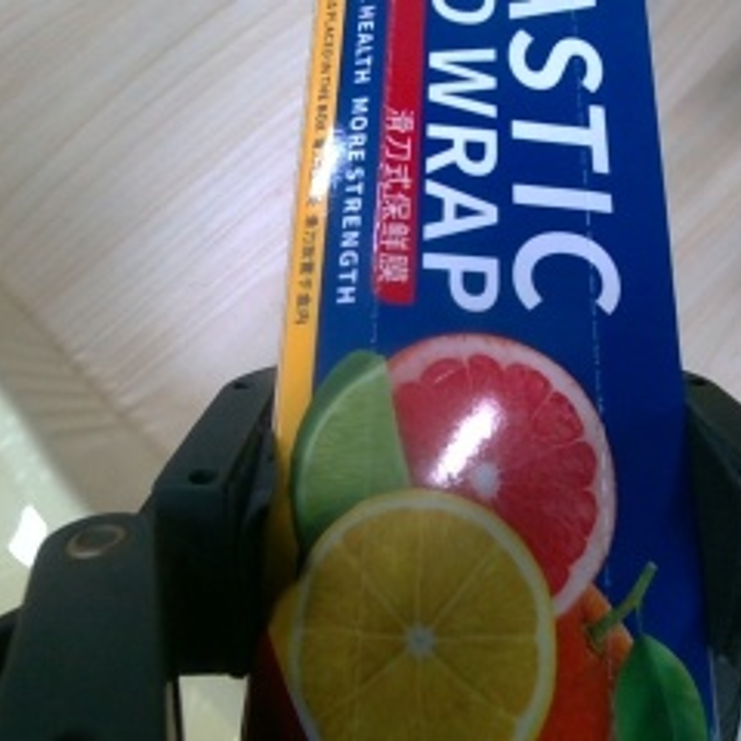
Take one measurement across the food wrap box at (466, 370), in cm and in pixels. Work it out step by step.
True span: about 5.4 cm
Edge pixels: (282, 370), (680, 370)
Apparent span = 680 - 282 = 398 px
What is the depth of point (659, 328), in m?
0.093
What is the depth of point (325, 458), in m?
0.083
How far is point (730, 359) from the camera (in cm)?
34.5
